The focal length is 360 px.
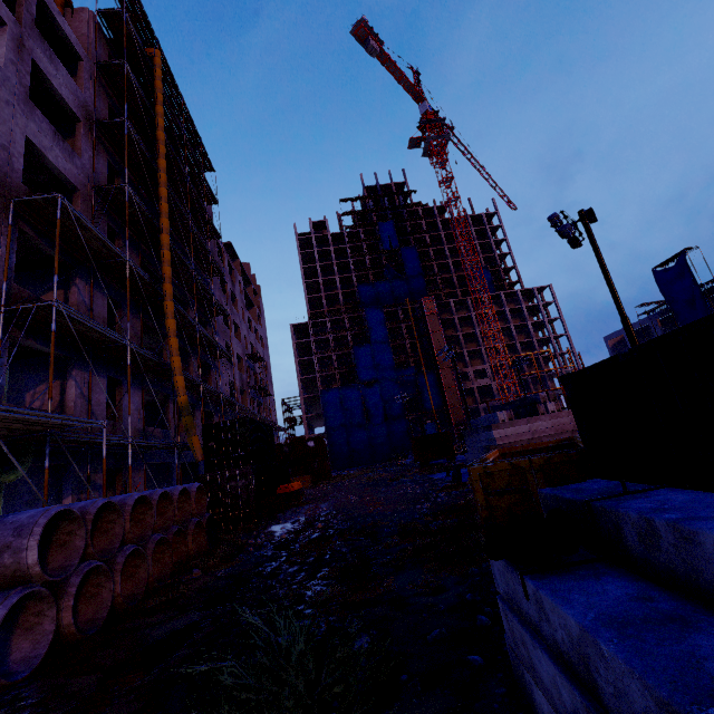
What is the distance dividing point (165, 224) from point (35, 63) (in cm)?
734

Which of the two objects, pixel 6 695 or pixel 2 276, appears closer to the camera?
pixel 6 695

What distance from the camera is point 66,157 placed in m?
15.5

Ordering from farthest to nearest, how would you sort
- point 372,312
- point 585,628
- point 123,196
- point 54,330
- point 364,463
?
1. point 372,312
2. point 364,463
3. point 123,196
4. point 54,330
5. point 585,628

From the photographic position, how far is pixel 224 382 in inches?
1331

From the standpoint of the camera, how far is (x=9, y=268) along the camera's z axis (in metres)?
11.7

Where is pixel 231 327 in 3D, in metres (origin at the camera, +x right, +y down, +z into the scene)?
(-14.01, -3.30, 39.84)

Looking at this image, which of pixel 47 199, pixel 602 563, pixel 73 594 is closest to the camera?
pixel 602 563

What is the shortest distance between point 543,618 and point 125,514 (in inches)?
343

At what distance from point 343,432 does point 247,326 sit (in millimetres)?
30754

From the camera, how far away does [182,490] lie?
11.2 m

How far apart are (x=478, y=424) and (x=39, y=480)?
19042 millimetres

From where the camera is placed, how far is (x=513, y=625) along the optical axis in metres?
2.78

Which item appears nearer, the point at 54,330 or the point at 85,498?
the point at 54,330

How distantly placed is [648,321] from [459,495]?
43.8 m

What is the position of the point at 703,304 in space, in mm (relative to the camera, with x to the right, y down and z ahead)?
(33627, -5144, 34656)

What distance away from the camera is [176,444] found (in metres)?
17.7

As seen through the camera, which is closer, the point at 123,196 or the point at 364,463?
the point at 123,196

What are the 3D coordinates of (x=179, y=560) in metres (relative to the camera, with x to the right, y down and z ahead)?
(-5.09, 5.83, 10.22)

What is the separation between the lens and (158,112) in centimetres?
2134

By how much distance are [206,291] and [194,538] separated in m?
20.5

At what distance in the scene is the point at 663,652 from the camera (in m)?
1.48

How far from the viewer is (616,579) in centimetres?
218
